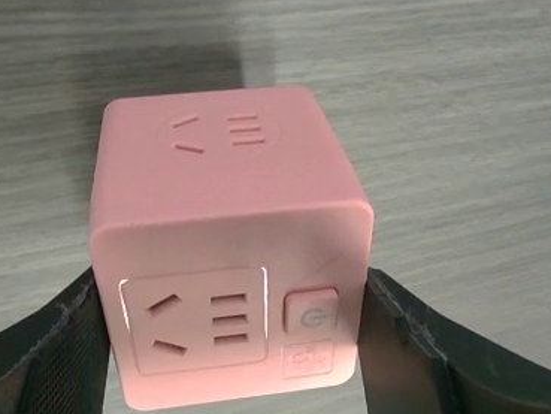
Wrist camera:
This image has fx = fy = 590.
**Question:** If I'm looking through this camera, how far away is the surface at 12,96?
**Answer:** That's 16.6 cm.

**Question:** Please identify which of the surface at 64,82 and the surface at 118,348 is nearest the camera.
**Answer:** The nearer one is the surface at 118,348.

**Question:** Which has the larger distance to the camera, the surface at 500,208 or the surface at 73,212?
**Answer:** The farther one is the surface at 500,208.

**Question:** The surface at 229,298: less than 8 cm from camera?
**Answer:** no

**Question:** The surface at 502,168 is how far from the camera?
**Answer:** About 25.4 cm from the camera.

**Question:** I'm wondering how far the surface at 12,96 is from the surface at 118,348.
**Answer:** About 8.5 cm.

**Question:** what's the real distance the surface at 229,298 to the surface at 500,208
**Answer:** It comes to 17.8 cm.

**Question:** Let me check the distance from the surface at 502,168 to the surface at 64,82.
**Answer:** Close to 18.1 cm.

